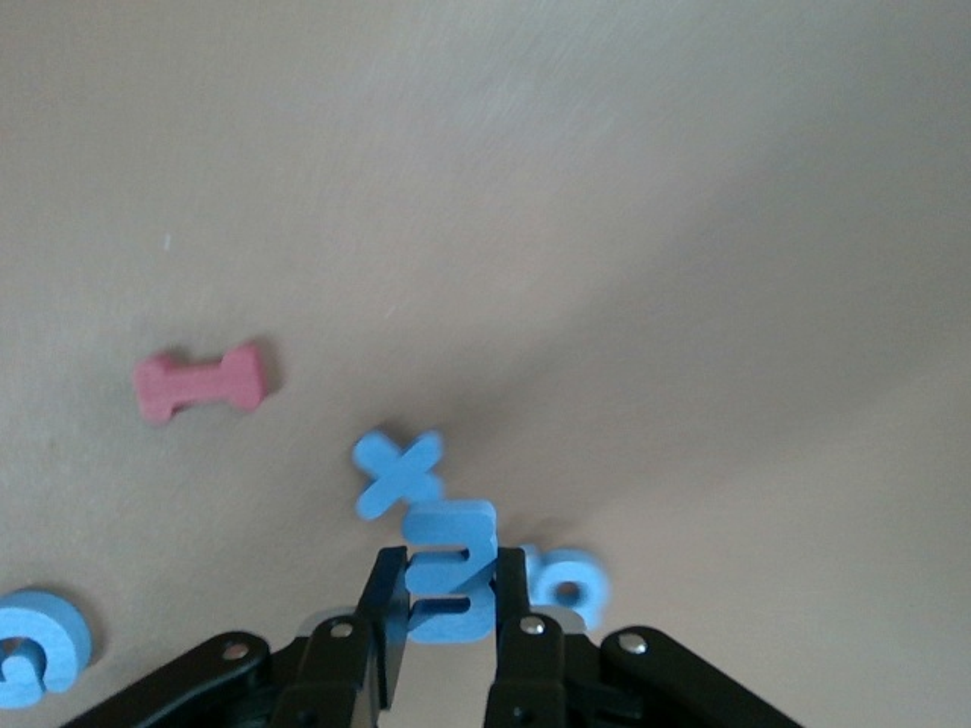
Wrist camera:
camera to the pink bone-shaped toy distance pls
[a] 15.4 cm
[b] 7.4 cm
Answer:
a
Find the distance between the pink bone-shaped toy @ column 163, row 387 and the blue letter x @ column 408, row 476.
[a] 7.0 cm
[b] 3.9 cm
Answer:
a
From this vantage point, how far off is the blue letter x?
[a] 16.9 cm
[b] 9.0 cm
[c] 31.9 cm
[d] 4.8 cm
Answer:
a
